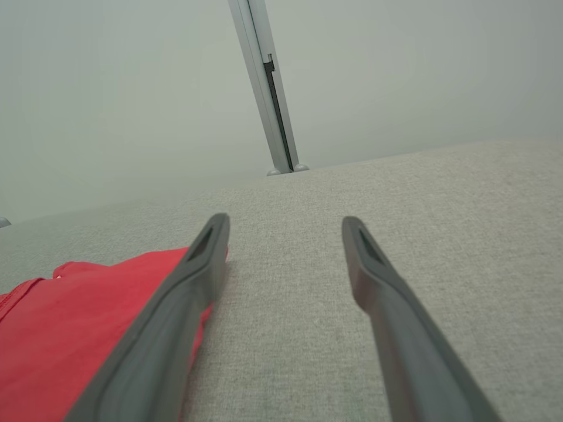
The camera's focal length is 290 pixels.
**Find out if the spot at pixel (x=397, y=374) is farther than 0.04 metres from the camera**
yes

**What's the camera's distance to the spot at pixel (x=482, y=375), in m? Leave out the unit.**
0.147

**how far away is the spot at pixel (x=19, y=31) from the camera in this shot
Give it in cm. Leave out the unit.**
61.5

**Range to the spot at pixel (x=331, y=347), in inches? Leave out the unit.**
7.0

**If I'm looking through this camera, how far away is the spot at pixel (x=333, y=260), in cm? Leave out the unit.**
23.6

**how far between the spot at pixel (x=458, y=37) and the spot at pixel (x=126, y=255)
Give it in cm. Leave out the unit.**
67.0

